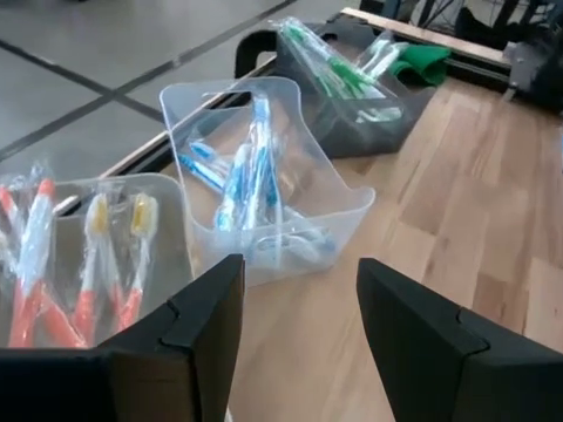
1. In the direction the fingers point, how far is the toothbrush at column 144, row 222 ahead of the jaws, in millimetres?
142 millimetres
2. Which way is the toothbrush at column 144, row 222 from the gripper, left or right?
left
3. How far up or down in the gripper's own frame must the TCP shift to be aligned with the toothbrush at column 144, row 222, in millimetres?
37 millimetres down
